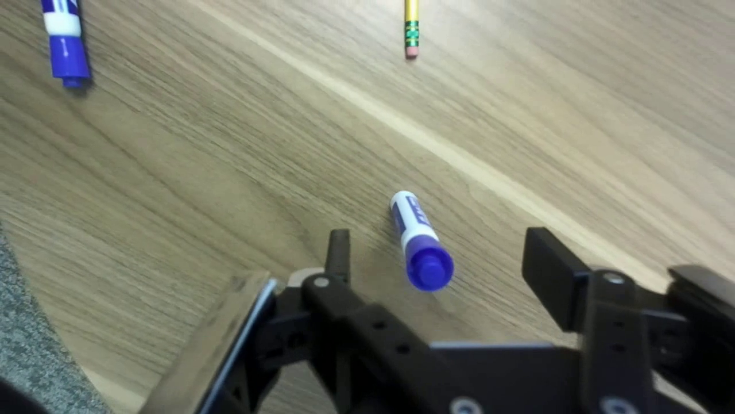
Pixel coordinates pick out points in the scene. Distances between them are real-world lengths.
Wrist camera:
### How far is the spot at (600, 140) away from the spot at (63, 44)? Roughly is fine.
about 0.33m

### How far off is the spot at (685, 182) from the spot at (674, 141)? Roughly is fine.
about 0.03m

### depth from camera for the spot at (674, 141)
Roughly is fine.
about 0.27m

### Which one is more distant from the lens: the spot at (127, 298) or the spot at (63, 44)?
the spot at (127, 298)

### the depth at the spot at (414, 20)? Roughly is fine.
about 0.25m

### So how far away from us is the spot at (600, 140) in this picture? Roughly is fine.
about 0.27m

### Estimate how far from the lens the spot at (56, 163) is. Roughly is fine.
about 0.27m

